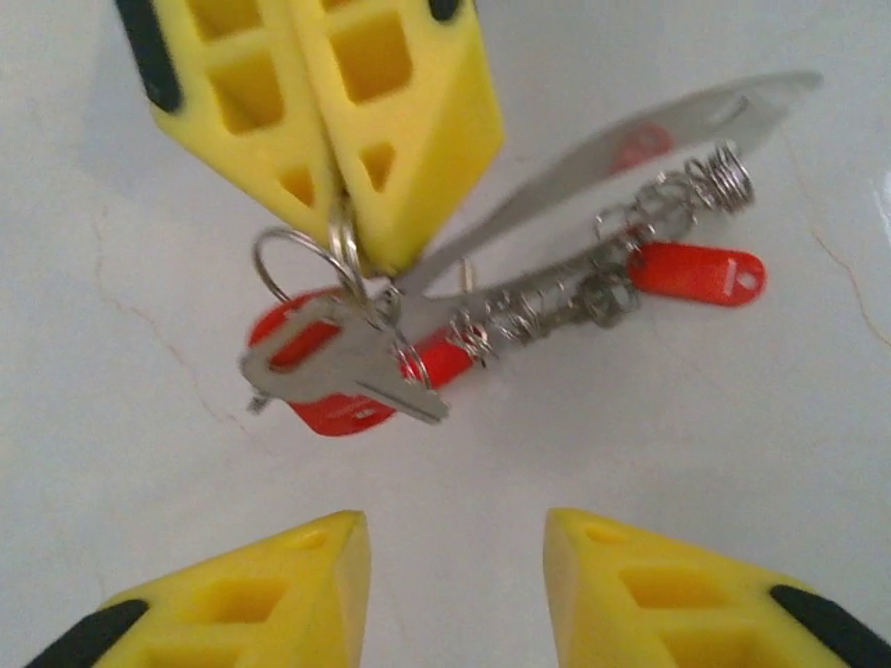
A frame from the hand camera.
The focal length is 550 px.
Question: An arrow in the image starts at the silver key at [357, 365] and ends at the red-tagged key at [721, 277]. Ignoring vertical movement, which way does it point, right or left?
Answer: right

Question: To widen the gap between the silver key at [357, 365] and the red-tagged key at [721, 277] by nudging only the red-tagged key at [721, 277], which side of the red-tagged key at [721, 277] do you touch, right or left, in the camera's view?
Answer: left

